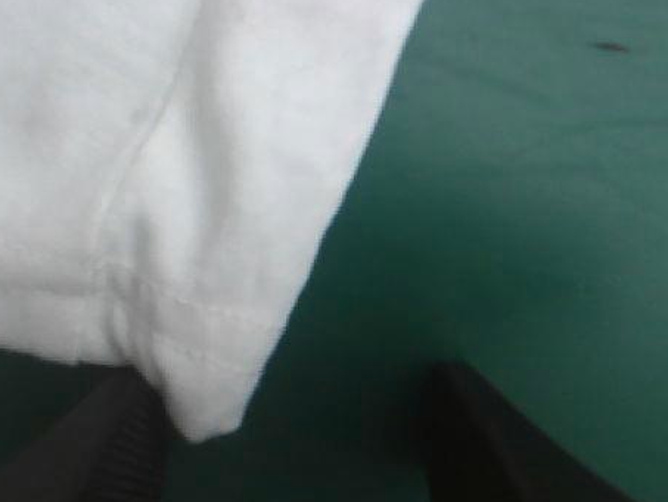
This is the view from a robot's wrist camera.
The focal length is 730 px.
Tell me the distance from the camera to the teal-green cover @ (586, 222). Measure in cm. Digits only. 11
Please tell me the depth of the spot at pixel (466, 192) as seen from the camera. Measure in cm. Digits only. 11
distance camera the spot at pixel (392, 83)
Measure in cm. Digits only. 10
